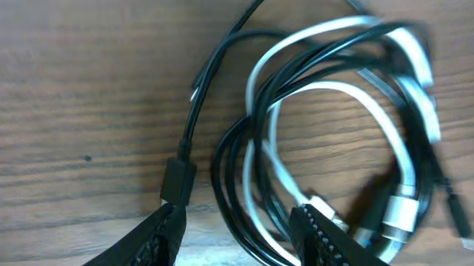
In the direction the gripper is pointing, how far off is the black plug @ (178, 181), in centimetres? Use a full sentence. Moving straight along its axis, the tool tip reaches the level of the black plug @ (178, 181) after 2.3 cm.
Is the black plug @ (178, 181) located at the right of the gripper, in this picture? No.
